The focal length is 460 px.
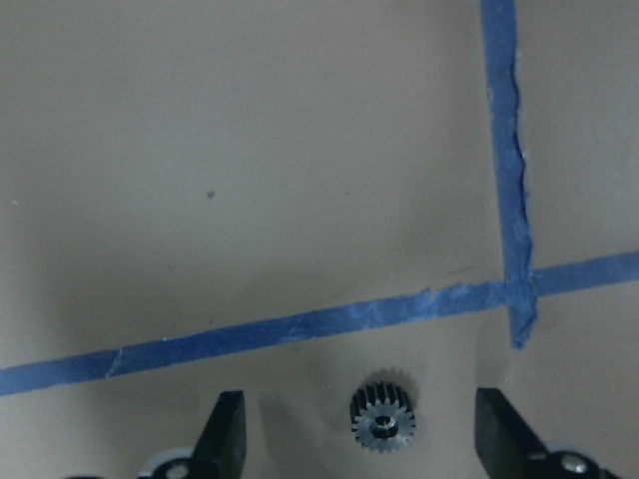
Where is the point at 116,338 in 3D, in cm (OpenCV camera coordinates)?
(-7.1, 3.4, 15.8)

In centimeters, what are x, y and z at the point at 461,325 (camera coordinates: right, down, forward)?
(4.7, 3.0, 15.8)

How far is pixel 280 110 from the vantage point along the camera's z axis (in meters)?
0.14

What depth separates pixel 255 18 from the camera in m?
0.13

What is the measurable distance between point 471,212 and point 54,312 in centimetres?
14.2

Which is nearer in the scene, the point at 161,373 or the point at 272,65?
the point at 272,65

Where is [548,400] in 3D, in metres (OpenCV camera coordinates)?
(0.081, 0.058, 0.166)

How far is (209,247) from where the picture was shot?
0.15 m

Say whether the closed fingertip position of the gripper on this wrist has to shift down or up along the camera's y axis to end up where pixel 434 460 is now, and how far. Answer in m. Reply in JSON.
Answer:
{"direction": "down", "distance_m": 0.024}

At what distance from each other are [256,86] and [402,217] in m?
0.06

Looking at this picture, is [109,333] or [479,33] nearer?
[479,33]

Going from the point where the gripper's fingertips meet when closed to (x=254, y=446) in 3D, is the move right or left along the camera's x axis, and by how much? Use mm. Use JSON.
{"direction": "left", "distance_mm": 37}

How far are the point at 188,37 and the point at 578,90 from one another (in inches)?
4.59

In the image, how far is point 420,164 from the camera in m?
0.14

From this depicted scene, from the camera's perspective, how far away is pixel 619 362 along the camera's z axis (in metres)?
0.16

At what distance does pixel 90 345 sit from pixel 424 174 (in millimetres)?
126

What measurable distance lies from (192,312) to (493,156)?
11.0 cm

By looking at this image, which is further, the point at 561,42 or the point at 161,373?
the point at 161,373

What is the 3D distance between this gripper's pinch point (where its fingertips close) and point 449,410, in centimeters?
3.4

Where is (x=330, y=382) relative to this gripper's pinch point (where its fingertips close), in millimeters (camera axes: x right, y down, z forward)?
(-9, -8, 2)

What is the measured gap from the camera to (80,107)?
0.454 ft

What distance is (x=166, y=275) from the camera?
0.15m

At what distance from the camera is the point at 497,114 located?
140 mm

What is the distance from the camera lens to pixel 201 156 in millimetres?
142

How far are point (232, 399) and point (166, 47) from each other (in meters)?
0.11
